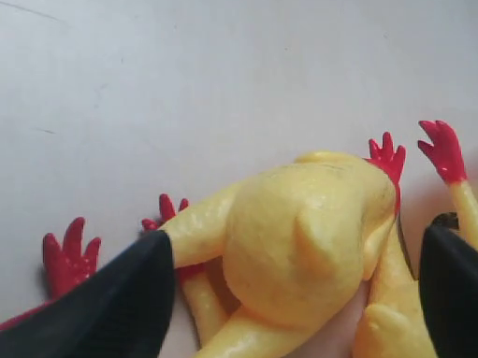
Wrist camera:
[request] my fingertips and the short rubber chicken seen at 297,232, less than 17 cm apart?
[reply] Yes.
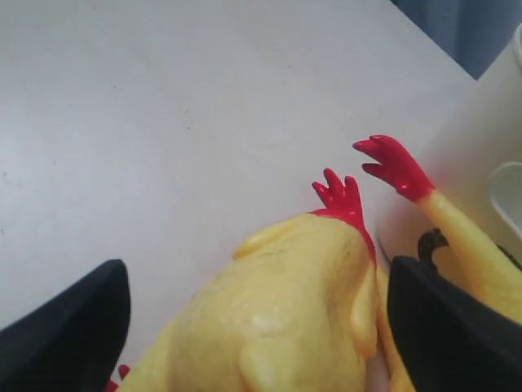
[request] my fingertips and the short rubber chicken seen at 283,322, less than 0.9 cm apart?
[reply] No.
